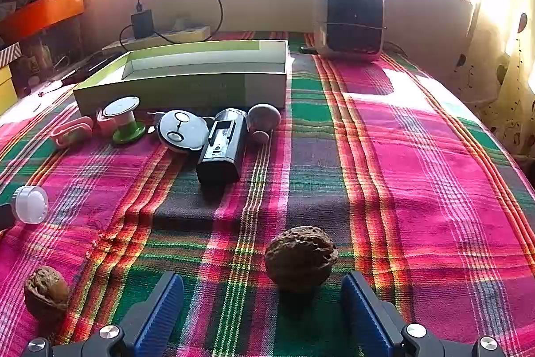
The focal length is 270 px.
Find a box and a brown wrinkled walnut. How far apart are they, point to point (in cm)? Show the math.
Box: at (206, 78), depth ≈ 23.2 cm
Brown wrinkled walnut: at (299, 258), depth ≈ 10.9 cm
Offset in the image plane ≈ 15.6 cm
Depth offset = 23.2 - 10.9 = 12.3 cm
Total distance = √(offset in the image plane² + depth offset²) = √(15.6² + 12.3²) = 19.9 cm
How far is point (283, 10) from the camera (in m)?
0.525
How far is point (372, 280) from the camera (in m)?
0.125
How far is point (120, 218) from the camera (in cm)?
15.4
